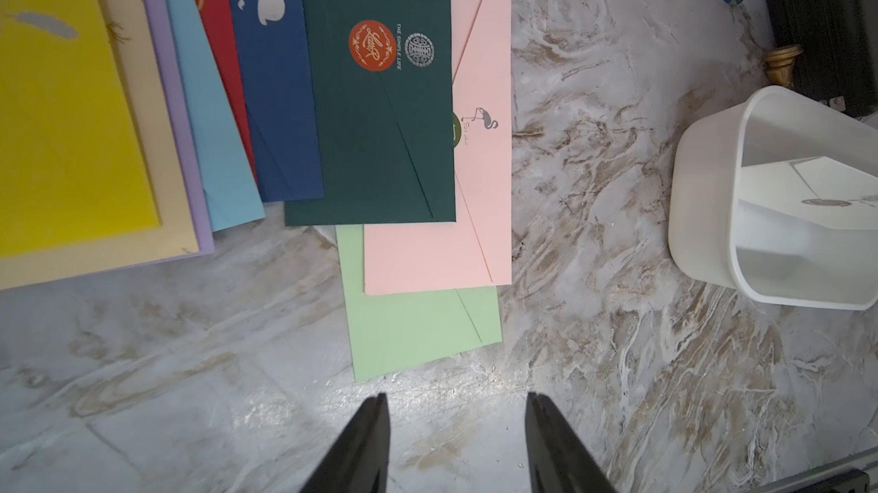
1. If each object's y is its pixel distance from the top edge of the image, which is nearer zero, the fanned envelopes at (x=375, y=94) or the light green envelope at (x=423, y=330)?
The fanned envelopes
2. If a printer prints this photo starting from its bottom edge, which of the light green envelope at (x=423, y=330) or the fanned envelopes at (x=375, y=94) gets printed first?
The light green envelope
